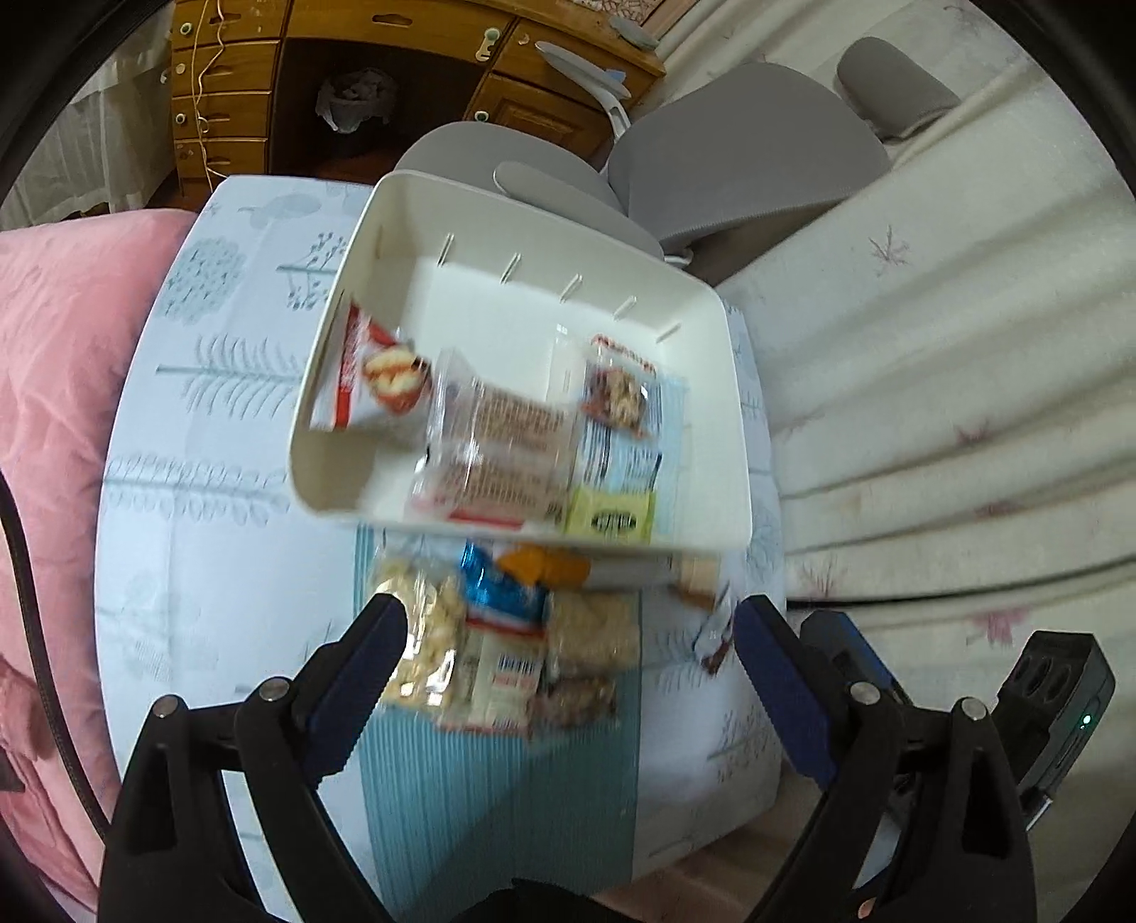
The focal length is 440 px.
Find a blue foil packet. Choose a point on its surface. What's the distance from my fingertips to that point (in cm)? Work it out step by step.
Where the fingertips would meet: at (564, 595), depth ≈ 13.1 cm
Blue foil packet: at (498, 601), depth ≈ 28.1 cm
Forward = object depth - fingertip depth = 28.1 - 13.1 = 15.0 cm
Right of the fingertips ≈ -4.4 cm
Down from the fingertips ≈ 4.5 cm
Total distance = sqrt(forward^2 + right^2 + down^2) = sqrt(15.0^2 + (-4.4)^2 + 4.5^2) = 16.3 cm
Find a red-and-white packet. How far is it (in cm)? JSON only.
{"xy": [373, 376], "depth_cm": 22.1}
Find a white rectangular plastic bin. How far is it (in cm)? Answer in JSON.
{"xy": [471, 270], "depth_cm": 34.3}
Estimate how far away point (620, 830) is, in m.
0.297
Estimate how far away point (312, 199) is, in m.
0.285
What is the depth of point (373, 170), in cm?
100.6
